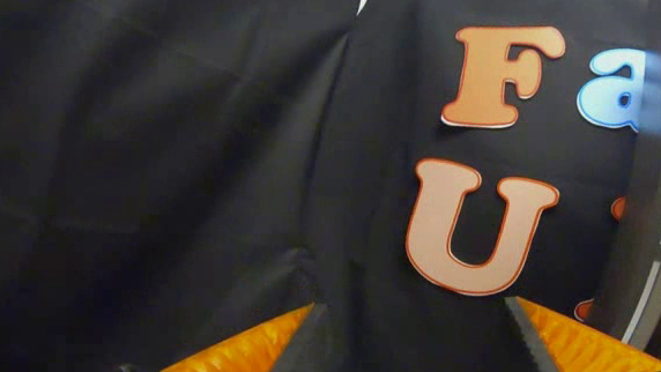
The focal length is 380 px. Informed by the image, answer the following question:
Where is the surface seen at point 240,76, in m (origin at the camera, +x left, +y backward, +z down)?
(0.195, -0.728, -0.248)

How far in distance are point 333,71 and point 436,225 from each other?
1.736ft

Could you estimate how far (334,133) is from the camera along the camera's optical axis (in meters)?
0.94

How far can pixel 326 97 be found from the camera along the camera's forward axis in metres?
0.94

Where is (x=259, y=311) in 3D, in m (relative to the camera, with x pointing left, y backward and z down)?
(0.186, -0.857, 0.349)

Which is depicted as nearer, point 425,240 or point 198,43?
point 198,43

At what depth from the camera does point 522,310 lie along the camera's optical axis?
12.7 cm

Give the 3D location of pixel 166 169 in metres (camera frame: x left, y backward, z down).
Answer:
(0.296, -0.621, -0.024)

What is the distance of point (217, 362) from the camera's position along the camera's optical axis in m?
0.11

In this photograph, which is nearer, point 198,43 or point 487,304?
point 198,43

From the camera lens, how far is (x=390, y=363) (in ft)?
2.87

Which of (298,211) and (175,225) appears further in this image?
(298,211)

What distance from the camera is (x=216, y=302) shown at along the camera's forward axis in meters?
0.75

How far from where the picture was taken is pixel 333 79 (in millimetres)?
947

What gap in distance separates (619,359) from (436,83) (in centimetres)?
89.1

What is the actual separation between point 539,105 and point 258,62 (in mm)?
648

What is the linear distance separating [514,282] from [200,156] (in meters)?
0.71

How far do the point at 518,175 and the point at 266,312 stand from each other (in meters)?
0.71

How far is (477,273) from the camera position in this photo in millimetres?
761

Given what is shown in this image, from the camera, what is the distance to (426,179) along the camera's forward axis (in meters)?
0.85

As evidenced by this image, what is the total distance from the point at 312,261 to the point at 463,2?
36.06 inches
